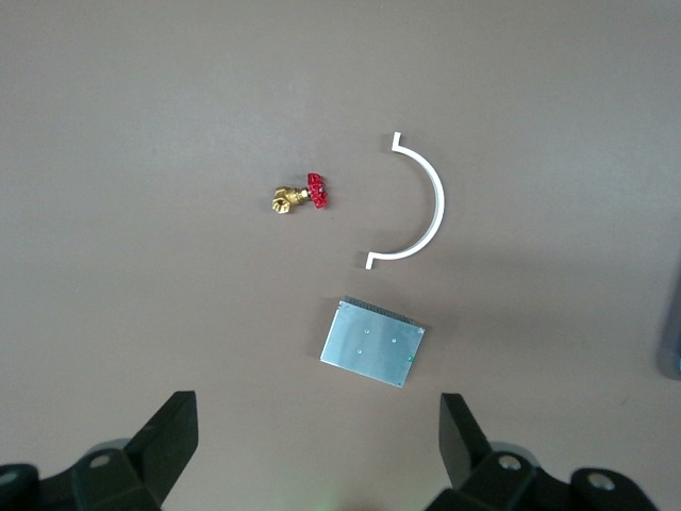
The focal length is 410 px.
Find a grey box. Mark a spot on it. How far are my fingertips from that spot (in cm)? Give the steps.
Where the fingertips would meet: at (318, 416), depth: about 16.4 cm
Grey box: at (372, 341), depth: about 60.5 cm
Forward = object depth - fingertip depth = 60.5 - 16.4 = 44.1 cm
Right of the fingertips: about 5.3 cm
Down from the fingertips: about 5.7 cm
Total distance = sqrt(forward^2 + right^2 + down^2) = sqrt(44.1^2 + 5.3^2 + 5.7^2) = 44.8 cm
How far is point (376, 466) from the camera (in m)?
0.679
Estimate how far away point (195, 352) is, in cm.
66.2
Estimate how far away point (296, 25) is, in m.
0.575
